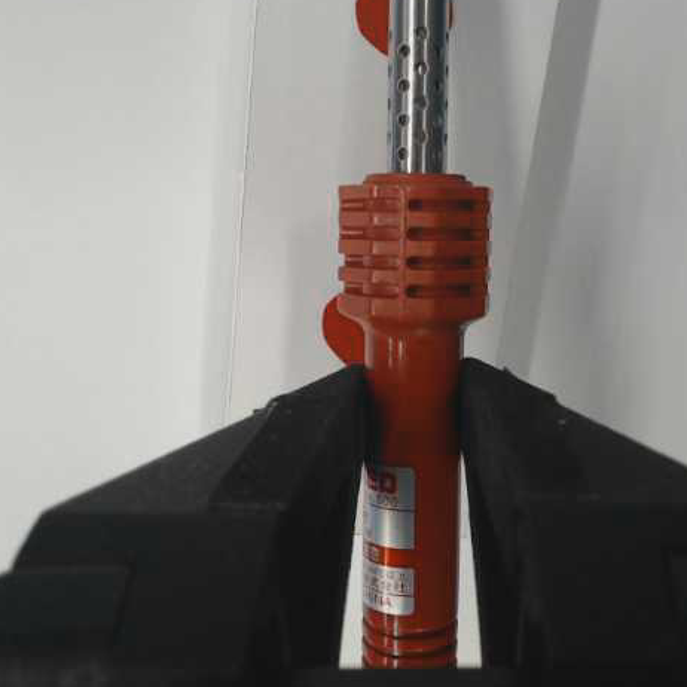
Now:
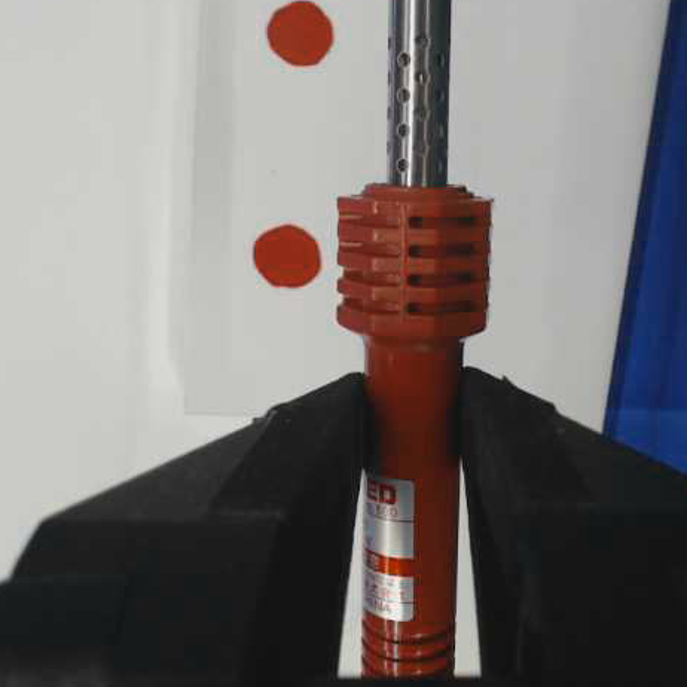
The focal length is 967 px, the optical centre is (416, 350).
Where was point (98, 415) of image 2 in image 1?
hidden
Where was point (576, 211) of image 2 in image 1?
out of view
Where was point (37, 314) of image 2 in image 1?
[32, 384]
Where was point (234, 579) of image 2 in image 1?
on the gripper
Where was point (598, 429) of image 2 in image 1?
out of view
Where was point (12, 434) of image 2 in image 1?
out of view
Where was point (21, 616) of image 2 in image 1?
on the gripper
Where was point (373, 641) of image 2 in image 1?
on the gripper
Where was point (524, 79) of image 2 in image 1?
out of view
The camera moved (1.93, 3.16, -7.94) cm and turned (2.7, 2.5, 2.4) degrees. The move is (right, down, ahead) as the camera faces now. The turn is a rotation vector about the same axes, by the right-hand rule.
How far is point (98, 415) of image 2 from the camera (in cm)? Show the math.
Match in image 1: hidden, so can't triangulate
Estimated depth ≈ 29.9 cm
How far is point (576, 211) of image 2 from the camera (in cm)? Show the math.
Match in image 1: out of view, so can't triangulate
Estimated depth ≈ 31.1 cm
